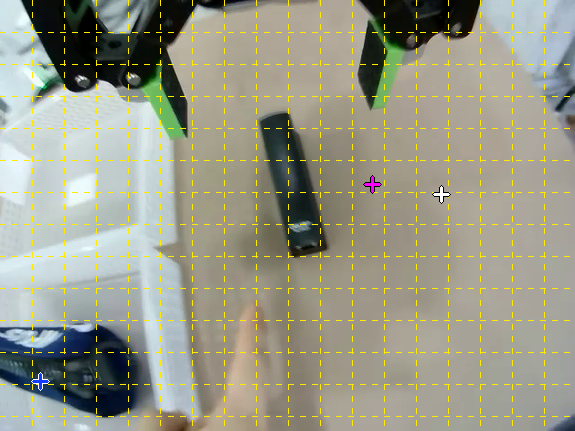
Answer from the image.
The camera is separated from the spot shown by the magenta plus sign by 28.7 cm.
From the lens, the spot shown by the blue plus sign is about 18.8 cm away.
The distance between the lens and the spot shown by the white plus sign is 27.2 cm.
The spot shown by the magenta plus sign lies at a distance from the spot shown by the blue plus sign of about 34.3 cm.
